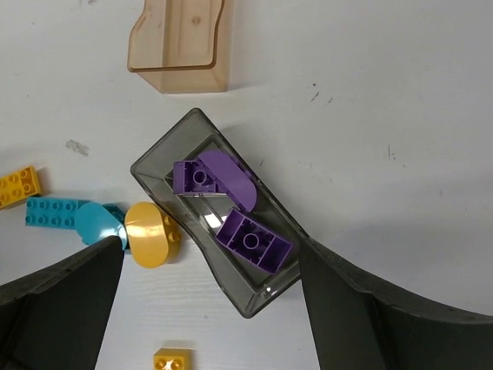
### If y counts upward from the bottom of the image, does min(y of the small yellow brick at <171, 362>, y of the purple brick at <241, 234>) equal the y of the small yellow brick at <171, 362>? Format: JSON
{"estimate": "yes"}

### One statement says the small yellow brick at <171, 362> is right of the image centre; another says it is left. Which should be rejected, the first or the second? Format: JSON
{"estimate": "the first"}

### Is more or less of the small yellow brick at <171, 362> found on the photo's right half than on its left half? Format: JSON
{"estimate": "less"}

